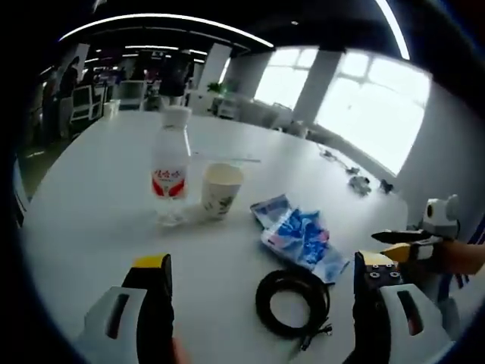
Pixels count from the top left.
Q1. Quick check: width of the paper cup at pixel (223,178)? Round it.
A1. Somewhere near 6 centimeters.

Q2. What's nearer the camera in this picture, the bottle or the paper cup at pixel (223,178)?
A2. The bottle, by the look of it.

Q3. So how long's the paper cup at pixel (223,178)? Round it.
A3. That's around 10 centimeters.

